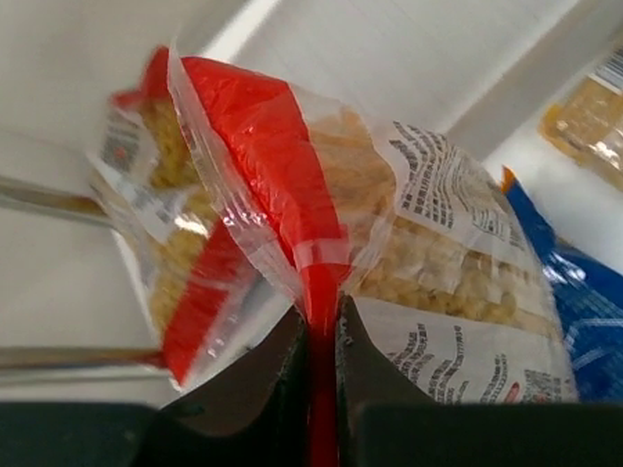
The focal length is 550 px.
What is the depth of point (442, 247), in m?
0.18
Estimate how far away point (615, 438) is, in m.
0.03
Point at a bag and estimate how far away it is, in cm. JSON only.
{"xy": [197, 277], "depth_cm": 35.0}
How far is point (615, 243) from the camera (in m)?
0.33
